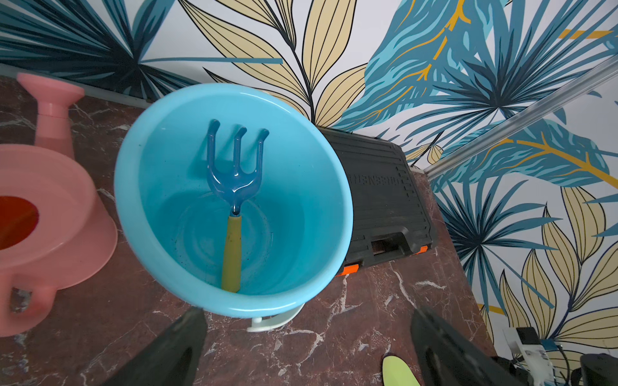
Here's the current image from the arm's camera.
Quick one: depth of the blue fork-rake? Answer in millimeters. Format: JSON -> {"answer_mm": 277}
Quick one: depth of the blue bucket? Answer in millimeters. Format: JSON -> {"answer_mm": 313}
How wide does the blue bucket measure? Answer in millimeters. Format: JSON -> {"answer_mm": 202}
